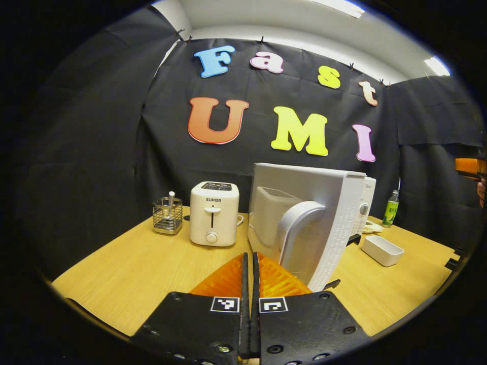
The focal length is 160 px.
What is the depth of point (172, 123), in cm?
66.5
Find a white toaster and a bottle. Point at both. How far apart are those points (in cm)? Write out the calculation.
White toaster: pixel (214, 195), depth ~ 34.5 cm
Bottle: pixel (392, 203), depth ~ 53.4 cm
Gap across the image ~ 72.3 cm
Depth gap = 53.4 - 34.5 = 18.9 cm
Straight-line distance = sqrt(gap across the image**2 + depth gap**2) = sqrt(72.3**2 + 18.9**2) = 74.7 cm
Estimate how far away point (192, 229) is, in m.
0.352
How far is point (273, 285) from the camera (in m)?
0.086
